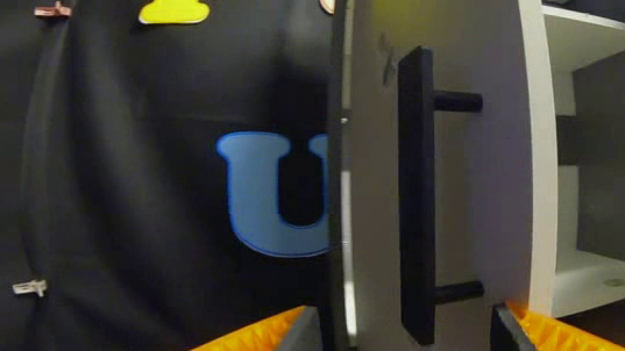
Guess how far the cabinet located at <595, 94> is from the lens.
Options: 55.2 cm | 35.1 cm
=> 55.2 cm
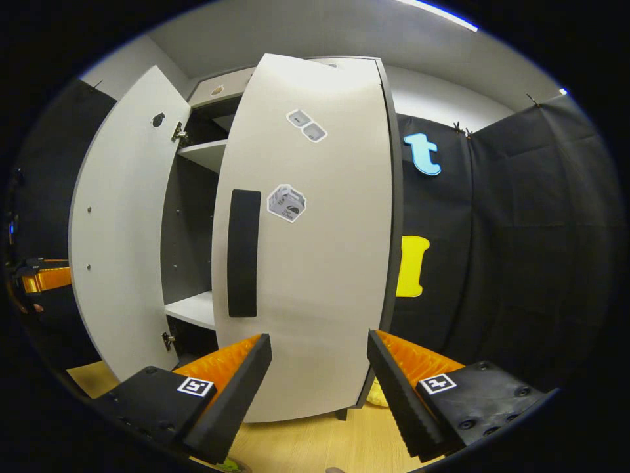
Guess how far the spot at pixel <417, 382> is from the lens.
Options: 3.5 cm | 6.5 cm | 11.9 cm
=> 6.5 cm
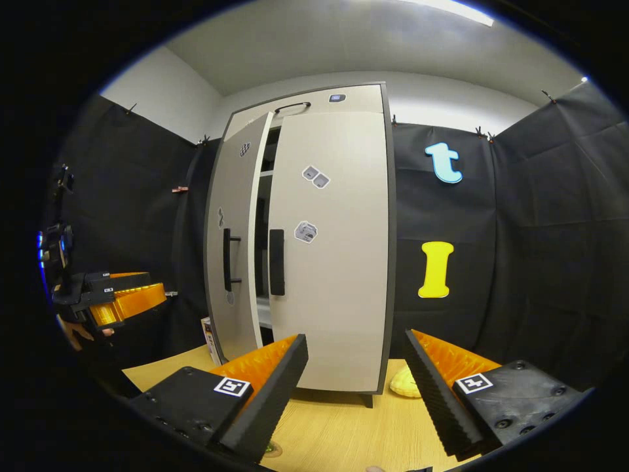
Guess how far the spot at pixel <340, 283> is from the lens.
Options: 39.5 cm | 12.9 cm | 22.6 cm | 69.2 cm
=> 39.5 cm
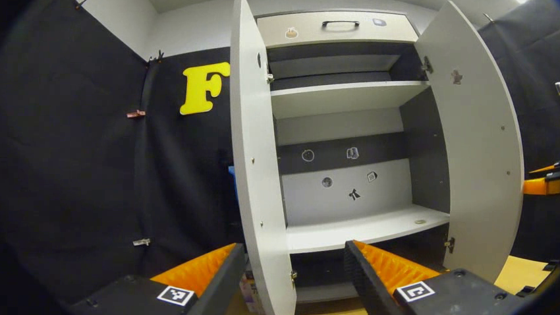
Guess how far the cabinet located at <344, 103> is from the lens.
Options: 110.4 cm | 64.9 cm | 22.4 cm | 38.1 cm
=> 64.9 cm
